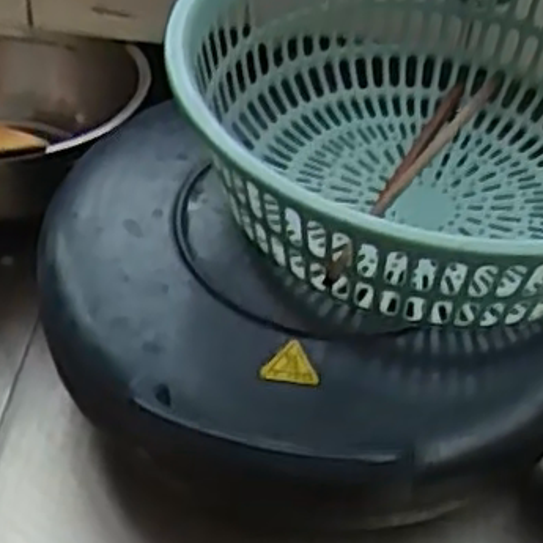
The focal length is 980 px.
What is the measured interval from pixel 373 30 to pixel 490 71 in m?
0.075

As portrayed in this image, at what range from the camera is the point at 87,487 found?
540 millimetres

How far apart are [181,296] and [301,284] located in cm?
6.3

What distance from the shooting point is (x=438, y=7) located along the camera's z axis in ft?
2.016

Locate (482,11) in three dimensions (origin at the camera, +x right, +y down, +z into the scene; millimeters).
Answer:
(128, -156, 611)

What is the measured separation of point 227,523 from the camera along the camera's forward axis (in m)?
0.502

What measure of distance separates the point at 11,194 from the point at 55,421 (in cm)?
14.9

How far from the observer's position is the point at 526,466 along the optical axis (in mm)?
476

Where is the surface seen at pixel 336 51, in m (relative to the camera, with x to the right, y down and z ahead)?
(0.039, -0.132, 0.608)

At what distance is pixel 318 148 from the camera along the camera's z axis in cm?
58.5

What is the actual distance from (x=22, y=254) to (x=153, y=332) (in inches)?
8.30

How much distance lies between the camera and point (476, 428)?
47.3cm

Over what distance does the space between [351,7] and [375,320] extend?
0.208 metres

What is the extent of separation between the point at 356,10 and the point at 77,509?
1.100 feet

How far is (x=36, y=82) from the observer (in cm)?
74.1

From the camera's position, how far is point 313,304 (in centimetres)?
51.2

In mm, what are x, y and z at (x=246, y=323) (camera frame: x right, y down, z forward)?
(-13, 27, 495)

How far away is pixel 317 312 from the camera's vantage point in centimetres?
50.8

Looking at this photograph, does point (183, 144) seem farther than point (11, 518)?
Yes
